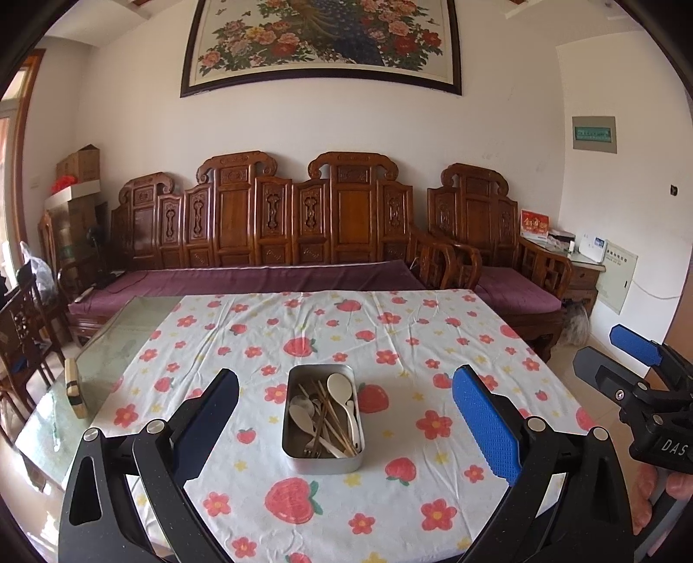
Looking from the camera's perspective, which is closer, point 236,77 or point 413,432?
point 413,432

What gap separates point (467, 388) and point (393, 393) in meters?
0.438

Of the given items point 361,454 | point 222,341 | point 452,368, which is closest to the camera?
point 361,454

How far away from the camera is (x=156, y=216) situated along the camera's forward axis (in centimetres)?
136.5

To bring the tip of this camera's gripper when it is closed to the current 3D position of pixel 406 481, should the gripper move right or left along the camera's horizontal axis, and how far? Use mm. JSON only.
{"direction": "right", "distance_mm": 92}

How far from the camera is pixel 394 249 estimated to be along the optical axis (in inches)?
60.35

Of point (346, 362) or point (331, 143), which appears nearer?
point (346, 362)

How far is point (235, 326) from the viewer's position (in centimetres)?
70.6

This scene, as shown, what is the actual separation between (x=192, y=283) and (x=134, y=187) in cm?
93.8

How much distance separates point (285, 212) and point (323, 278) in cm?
47.3

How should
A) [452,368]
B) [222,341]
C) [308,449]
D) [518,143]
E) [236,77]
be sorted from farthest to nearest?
[518,143] > [236,77] > [222,341] > [452,368] > [308,449]

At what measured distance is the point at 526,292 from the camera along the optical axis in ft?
3.824

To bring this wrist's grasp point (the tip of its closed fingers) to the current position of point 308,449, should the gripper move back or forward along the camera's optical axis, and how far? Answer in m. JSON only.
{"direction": "forward", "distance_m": 0.248}

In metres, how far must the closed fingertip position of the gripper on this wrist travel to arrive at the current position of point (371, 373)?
0.454

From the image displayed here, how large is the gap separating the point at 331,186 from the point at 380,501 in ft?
4.787

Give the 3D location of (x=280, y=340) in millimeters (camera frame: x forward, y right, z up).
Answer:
(658, -167, -116)

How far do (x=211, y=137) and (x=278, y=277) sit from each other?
1.010 meters

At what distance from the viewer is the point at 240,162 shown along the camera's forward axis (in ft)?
4.384

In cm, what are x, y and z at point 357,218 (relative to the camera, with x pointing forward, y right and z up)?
(148.0, 6.5, 43.3)

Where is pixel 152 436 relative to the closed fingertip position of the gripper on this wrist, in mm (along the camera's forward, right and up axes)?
(-72, -61, -10)

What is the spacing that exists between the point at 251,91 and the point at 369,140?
0.798 metres

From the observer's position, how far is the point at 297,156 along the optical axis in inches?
54.82

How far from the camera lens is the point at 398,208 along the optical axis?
1.483 meters

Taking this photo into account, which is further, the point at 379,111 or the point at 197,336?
the point at 379,111

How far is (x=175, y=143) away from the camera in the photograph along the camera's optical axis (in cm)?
125.5

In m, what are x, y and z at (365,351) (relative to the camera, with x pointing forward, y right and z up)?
(0.630, 0.046, -0.136)

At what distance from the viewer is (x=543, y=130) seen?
1322 millimetres
